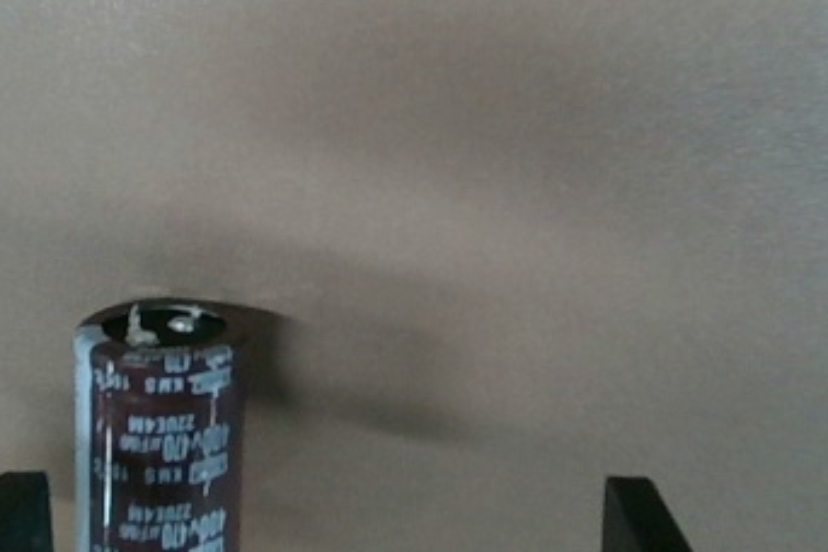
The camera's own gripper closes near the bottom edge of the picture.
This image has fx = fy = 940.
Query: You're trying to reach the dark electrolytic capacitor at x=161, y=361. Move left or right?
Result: left
